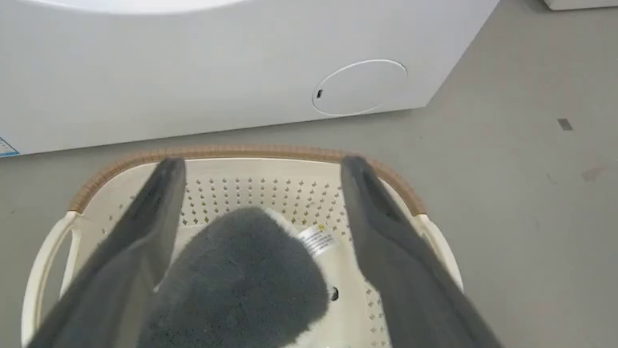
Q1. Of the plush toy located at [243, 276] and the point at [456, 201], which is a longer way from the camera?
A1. The point at [456, 201]

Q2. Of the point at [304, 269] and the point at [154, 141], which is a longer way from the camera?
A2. The point at [154, 141]

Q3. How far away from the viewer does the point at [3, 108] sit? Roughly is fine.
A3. ~0.37 m

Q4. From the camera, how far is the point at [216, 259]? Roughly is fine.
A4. ~0.34 m

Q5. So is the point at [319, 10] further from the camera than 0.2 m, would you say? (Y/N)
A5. Y

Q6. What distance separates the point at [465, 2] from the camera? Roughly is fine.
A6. ~0.37 m

